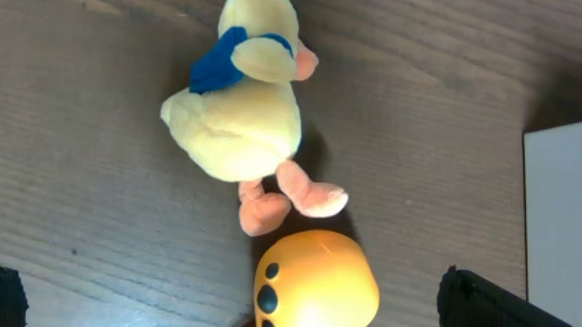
Prompt: Does the yellow plush duck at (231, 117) fall outside a 3cm band around the gripper's pointing axis? (Note: this means strictly more than that distance away.)
Yes or no?
Response: No.

Prompt: Which way must the yellow toy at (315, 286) move, left or right in the image, to line up with the gripper?
Response: Left.

Prompt: To place the yellow plush duck at the yellow toy, would a person move it down or up in the picture?
Response: Down.

